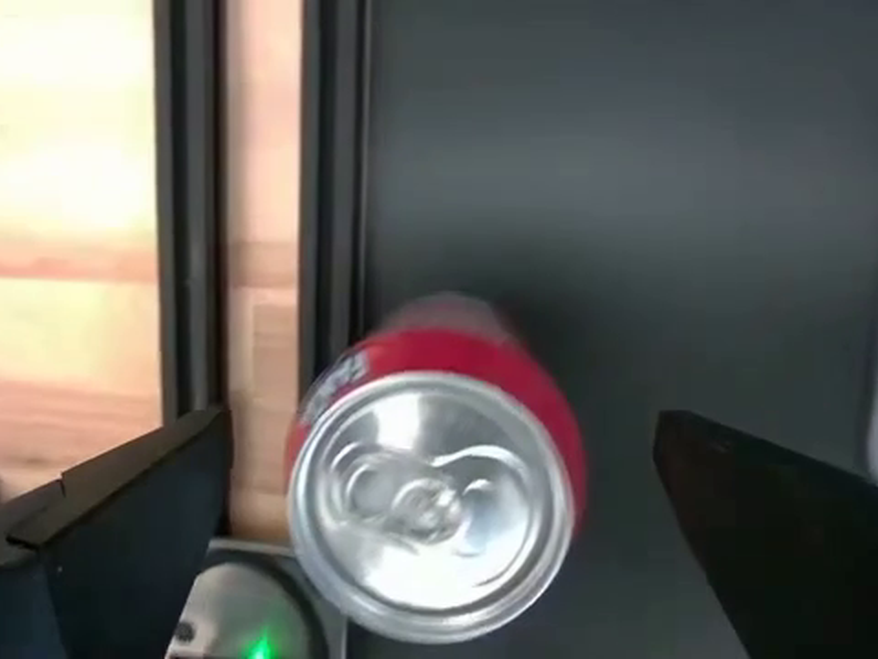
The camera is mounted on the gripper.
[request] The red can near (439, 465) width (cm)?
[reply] 6.2 centimetres.
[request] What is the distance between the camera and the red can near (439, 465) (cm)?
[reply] 11.3 centimetres.
